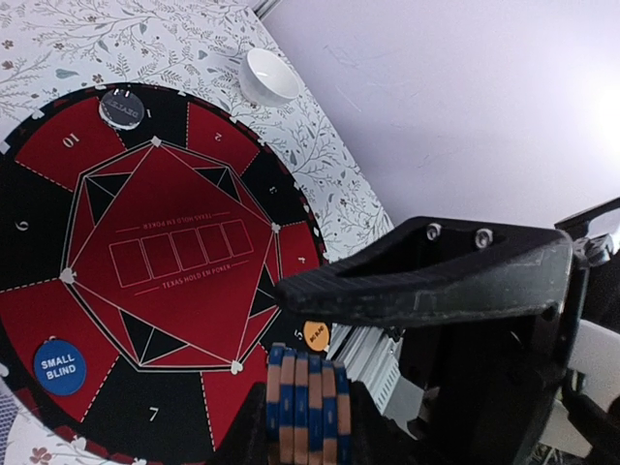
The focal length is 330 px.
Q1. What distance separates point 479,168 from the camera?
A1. It's roughly 66.7 cm from the lens.

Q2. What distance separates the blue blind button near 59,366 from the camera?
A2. It's roughly 21.2 cm from the lens.

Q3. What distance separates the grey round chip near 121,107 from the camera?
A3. It's roughly 35.3 cm from the lens.

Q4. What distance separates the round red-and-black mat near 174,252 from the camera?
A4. It's roughly 34.6 cm from the lens.

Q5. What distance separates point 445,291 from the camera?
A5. It's roughly 6.8 cm from the lens.

